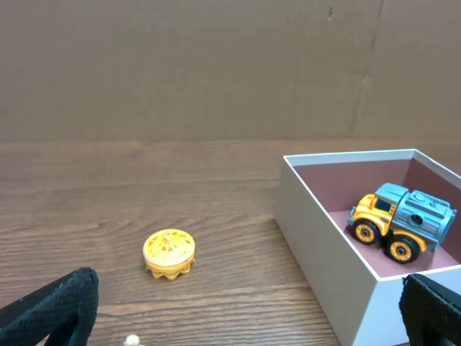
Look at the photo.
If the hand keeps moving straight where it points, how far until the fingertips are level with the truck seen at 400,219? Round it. Along the tool axis, the truck seen at 400,219 sits beyond the tool tip by 22 cm.
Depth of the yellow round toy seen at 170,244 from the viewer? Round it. The yellow round toy seen at 170,244 sits 32 cm from the camera.
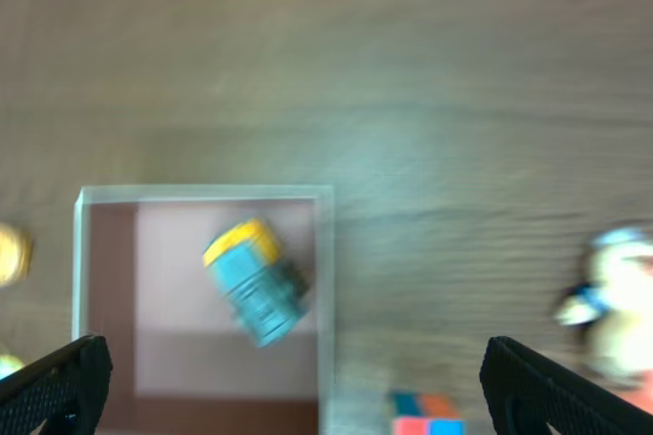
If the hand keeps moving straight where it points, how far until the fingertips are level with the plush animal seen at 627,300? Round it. Along the tool axis, the plush animal seen at 627,300 sits beyond the tool tip by 18 cm.
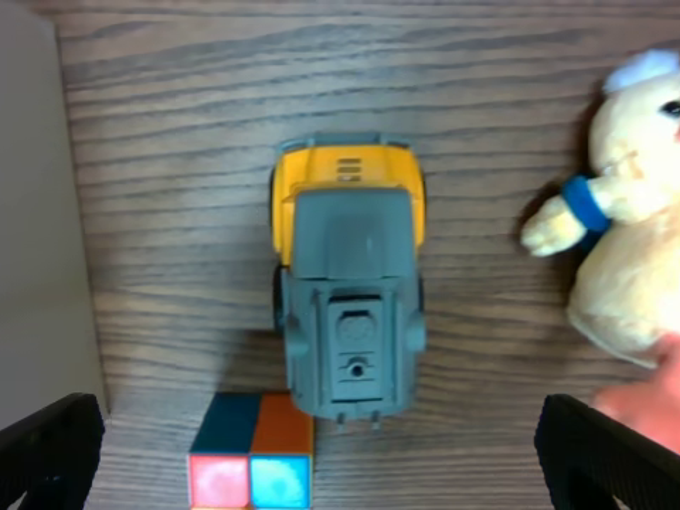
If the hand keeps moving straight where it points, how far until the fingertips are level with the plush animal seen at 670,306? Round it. Along the tool axis, the plush animal seen at 670,306 sits beyond the tool tip by 6 cm.
